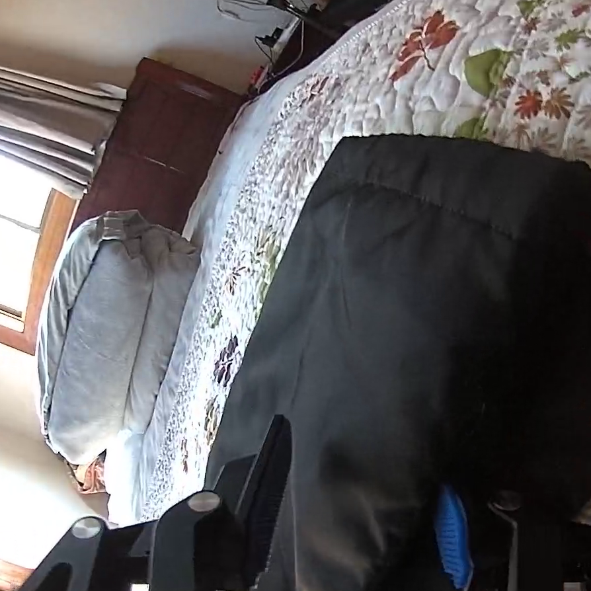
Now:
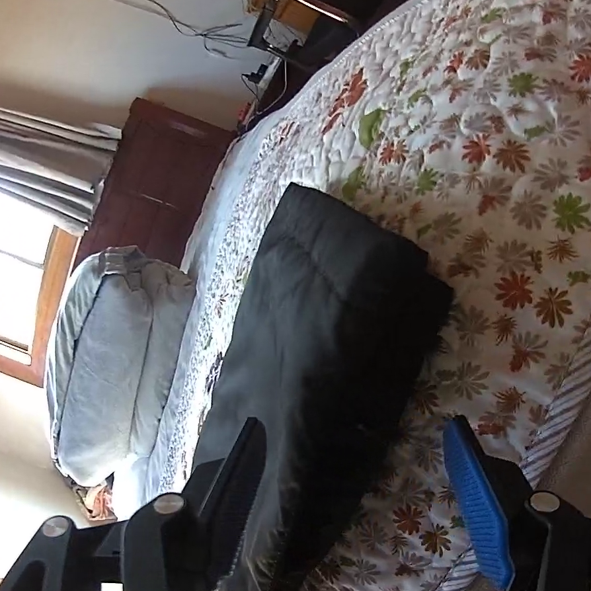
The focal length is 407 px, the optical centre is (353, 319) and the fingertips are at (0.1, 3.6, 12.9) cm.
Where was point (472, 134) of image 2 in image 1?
out of view
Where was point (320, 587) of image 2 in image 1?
out of view
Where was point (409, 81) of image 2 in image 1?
[547, 19]
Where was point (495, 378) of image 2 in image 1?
out of view
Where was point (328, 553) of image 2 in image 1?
out of view
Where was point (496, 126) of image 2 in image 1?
out of view
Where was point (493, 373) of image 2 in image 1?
out of view
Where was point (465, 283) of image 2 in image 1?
out of view
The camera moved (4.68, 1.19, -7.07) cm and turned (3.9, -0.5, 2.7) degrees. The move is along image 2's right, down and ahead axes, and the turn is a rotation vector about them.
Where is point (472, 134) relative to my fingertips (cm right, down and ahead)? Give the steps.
In image 1: out of view, so can't triangulate
Depth by eye ~ 15.8 cm
Right of the camera ~ 5.2 cm
Down from the camera ~ -8.0 cm
Offset = (right, down, depth) - fingertips = (5.2, -8.0, 15.8) - (0.1, 3.6, 12.9) = (5.1, -11.6, 2.9) cm
If I closed now, would that point be between the fingertips? no
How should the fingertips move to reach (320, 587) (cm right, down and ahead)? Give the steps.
In image 1: out of view, so can't triangulate
Depth by eye ~ 17.4 cm
Right of the camera ~ -1.6 cm
Down from the camera ~ 13.6 cm
Offset = (right, down, depth) - fingertips = (-1.6, 13.6, 17.4) - (0.1, 3.6, 12.9) = (-1.7, 10.0, 4.5) cm
If I closed now, would that point be between the fingertips? no
